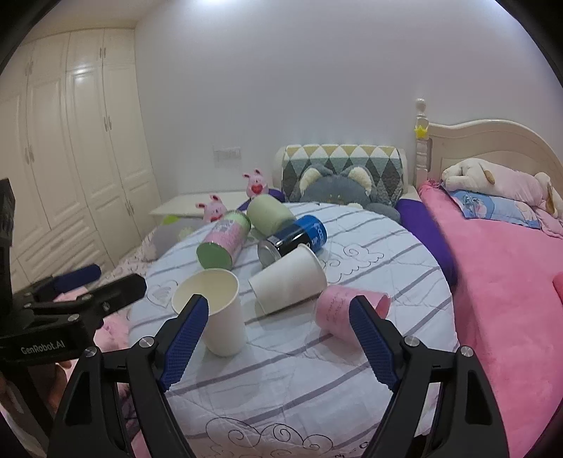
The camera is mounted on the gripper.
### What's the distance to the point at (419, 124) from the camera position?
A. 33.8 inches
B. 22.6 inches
A

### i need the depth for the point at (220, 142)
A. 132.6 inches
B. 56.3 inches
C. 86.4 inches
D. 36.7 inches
B

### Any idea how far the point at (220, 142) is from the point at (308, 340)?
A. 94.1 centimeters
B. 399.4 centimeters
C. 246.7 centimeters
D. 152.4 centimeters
D

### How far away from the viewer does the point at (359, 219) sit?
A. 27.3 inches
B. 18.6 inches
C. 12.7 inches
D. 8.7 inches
B

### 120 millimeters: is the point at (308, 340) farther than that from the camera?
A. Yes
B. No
A

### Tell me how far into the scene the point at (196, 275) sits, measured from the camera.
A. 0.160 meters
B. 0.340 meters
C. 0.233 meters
C

